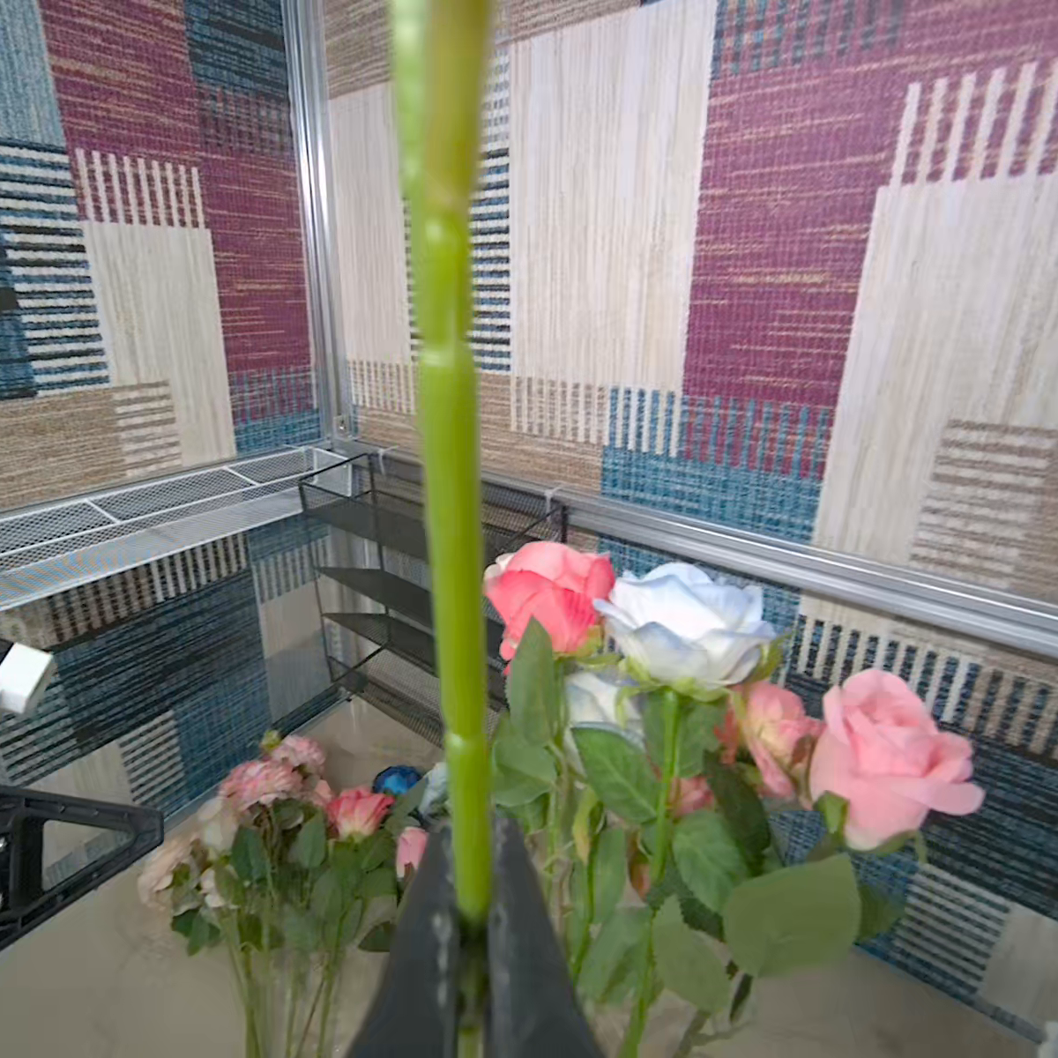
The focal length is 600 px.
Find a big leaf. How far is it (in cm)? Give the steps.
Location: (790, 916)
Opposite edges: (726, 937), (859, 899)
Apparent size = sqrt((859 - 726)^2 + (937 - 899)^2) = 138 px
Real size: about 5.4 cm
Depth = focal length * real size / apparent size = 600 * 5.4 / 138 = 23.5 cm
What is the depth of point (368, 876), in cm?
64.5
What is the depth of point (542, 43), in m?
0.57
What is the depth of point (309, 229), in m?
0.81
